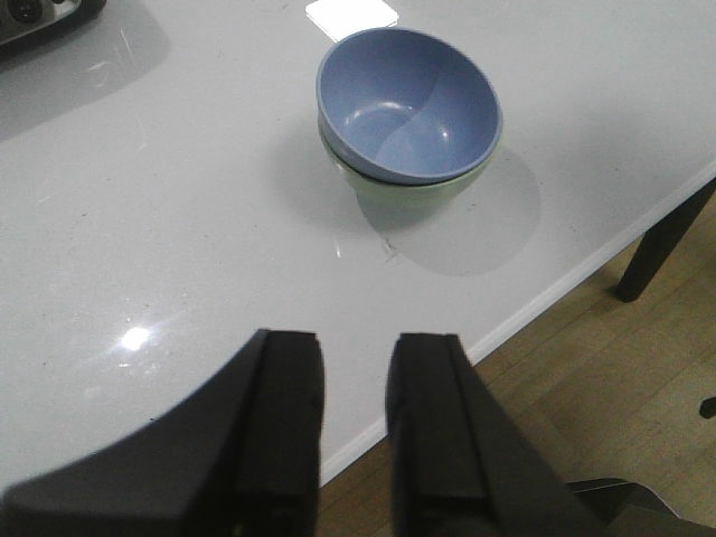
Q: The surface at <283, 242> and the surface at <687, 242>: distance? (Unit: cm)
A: 121.1 centimeters
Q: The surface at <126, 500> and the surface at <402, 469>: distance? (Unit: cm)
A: 4.2 centimeters
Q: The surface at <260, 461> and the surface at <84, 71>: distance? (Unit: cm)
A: 54.0 centimeters
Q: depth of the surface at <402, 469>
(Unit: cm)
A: 8.7 centimeters
